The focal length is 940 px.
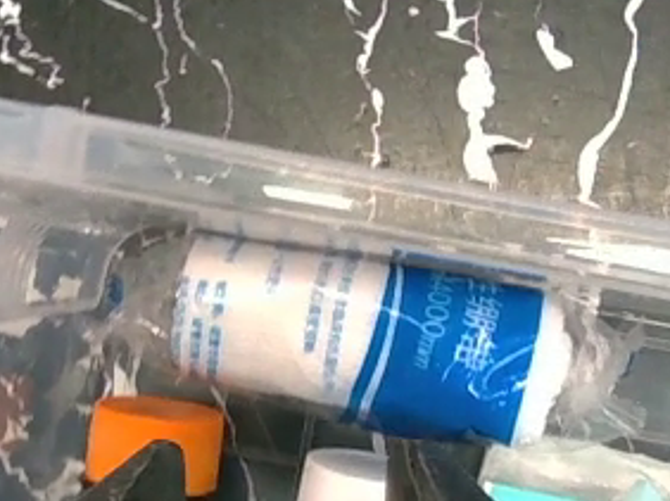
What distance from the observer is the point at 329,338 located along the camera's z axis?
0.630 feet

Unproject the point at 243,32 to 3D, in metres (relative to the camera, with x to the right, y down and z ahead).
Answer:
(-0.022, -0.051, 0.227)

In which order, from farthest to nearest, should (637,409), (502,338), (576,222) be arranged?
1. (637,409)
2. (502,338)
3. (576,222)

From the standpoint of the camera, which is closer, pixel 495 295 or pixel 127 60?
pixel 495 295

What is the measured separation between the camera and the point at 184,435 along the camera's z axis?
0.624 ft

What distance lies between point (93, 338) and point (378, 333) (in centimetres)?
7.8

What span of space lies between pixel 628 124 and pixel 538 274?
123 millimetres

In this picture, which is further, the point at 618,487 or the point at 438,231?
the point at 618,487

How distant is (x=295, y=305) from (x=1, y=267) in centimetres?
5.9

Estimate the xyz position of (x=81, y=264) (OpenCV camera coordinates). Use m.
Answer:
(-0.059, 0.004, 0.218)

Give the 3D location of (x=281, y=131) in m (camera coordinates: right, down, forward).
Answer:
(-0.013, -0.028, 0.226)

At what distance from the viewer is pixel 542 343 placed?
18.8 cm

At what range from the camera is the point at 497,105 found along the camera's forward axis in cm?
22.2

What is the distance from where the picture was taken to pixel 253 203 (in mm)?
107

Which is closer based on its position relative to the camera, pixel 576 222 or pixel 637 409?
pixel 576 222

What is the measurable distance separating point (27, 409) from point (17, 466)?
1.5 centimetres

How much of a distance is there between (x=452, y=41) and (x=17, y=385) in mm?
134

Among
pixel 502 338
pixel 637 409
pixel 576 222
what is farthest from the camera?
pixel 637 409

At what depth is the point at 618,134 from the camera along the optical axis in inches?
8.64

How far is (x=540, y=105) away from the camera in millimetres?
221

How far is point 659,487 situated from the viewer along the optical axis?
0.632 ft

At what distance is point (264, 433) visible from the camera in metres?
0.22

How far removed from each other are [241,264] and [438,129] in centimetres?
6.0
